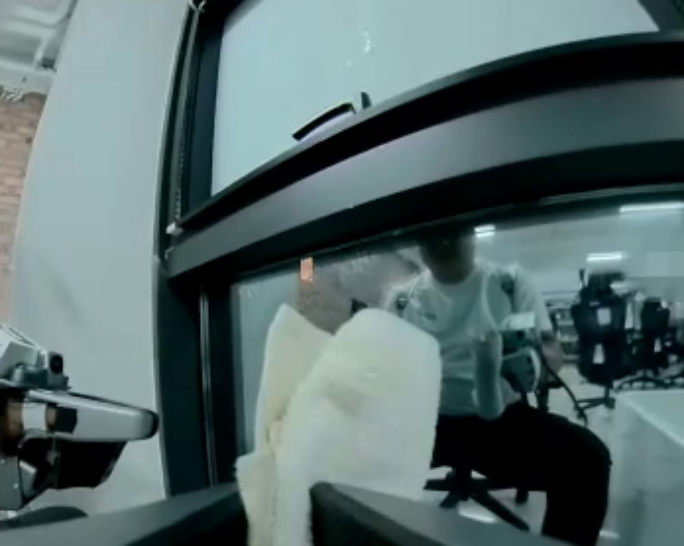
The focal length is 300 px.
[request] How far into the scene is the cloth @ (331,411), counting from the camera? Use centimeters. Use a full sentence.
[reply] The depth of the cloth @ (331,411) is 10.1 centimeters.
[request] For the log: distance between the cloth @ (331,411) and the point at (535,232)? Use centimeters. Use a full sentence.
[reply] The distance from the cloth @ (331,411) to the point at (535,232) is 35.2 centimeters.
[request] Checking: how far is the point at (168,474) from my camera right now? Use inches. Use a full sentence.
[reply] The point at (168,474) is at a depth of 17.1 inches.
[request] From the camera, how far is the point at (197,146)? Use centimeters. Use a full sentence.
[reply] Seen from the camera, the point at (197,146) lies at a depth of 61.0 centimeters.
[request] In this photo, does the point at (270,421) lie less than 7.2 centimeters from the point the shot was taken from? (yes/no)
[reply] No
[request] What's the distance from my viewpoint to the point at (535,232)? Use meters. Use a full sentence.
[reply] The point at (535,232) has a depth from the camera of 0.340 meters.
